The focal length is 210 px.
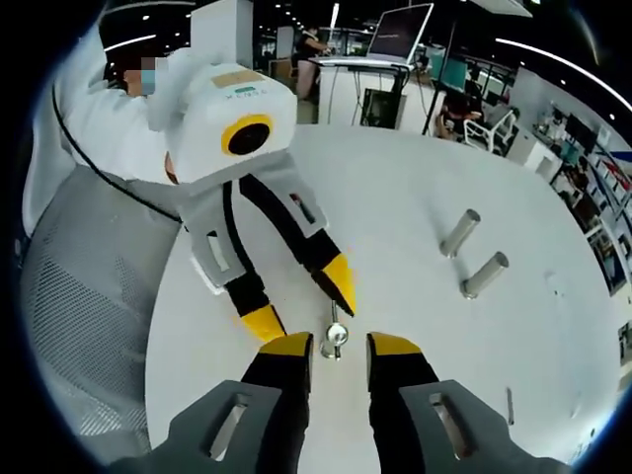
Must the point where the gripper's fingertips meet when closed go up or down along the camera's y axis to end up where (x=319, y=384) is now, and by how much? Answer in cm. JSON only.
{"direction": "down", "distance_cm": 5.4}

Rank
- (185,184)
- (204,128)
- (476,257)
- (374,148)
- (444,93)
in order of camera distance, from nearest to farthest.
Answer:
1. (204,128)
2. (185,184)
3. (476,257)
4. (374,148)
5. (444,93)

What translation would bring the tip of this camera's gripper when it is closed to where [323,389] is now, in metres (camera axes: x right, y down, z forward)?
(-0.008, 0.058, 0.013)

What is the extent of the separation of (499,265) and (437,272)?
0.250 feet

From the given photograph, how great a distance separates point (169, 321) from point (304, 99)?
12.430 feet

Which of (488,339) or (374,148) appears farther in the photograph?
(374,148)

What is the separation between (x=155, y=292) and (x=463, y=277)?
386 mm

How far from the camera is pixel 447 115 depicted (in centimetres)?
153.1

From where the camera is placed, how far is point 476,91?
116.8 centimetres

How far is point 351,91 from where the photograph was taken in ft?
4.847

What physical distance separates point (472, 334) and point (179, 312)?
0.306 meters

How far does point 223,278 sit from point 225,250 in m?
0.017

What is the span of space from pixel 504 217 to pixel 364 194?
28.0 cm

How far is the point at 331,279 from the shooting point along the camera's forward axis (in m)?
0.141

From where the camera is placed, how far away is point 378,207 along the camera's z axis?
27.1 cm

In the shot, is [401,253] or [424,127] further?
[424,127]

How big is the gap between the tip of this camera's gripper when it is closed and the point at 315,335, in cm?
4.9

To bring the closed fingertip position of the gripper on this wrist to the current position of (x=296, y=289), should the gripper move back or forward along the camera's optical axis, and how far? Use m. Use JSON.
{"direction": "forward", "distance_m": 0.068}

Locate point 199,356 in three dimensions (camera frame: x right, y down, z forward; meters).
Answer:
(-0.117, 0.105, 0.142)

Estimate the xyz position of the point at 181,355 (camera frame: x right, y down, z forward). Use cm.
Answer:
(-13.9, 10.7, 13.8)

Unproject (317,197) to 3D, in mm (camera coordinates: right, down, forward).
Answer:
(-15, -58, 276)

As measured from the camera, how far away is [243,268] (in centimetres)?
11.6

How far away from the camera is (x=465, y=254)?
23.2cm

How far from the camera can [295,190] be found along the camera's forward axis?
14.3 centimetres

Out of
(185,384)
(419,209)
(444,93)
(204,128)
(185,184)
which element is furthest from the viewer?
(444,93)

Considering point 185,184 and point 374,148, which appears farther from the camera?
point 374,148

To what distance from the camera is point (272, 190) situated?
0.441 ft
